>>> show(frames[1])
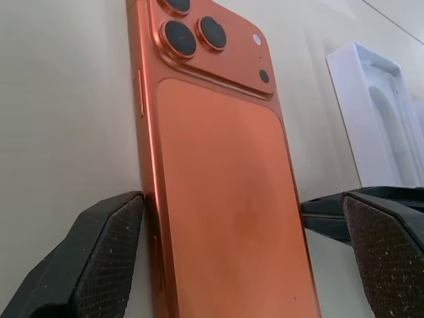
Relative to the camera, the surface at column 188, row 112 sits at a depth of 11.9 centimetres.
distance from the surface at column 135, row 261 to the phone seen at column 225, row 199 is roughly 3.8 centimetres
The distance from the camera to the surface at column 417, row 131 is 29.2 centimetres.
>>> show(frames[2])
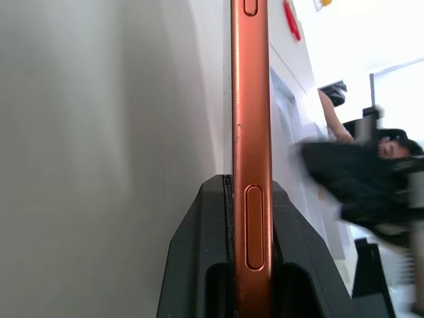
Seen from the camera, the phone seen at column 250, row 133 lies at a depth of 6.1 centimetres.
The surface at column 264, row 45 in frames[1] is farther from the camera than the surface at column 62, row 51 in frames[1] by 6.3 centimetres.
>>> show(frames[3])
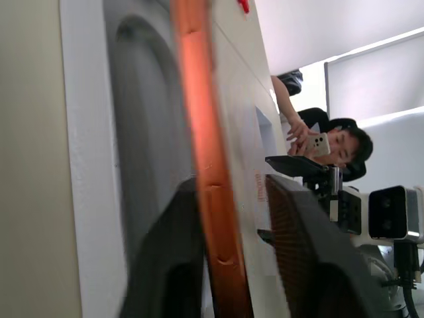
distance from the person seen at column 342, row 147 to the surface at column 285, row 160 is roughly 94.5 centimetres
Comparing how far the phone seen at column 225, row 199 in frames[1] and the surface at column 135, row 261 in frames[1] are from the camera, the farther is the phone seen at column 225, row 199 in frames[1].
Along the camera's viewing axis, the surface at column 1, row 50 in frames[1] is 9.2 centimetres out.
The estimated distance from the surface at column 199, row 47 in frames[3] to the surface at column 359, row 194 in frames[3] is 23.2 centimetres.
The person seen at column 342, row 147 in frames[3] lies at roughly 105.8 centimetres from the camera.
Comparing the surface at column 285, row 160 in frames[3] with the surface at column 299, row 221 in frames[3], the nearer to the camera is the surface at column 299, row 221 in frames[3].
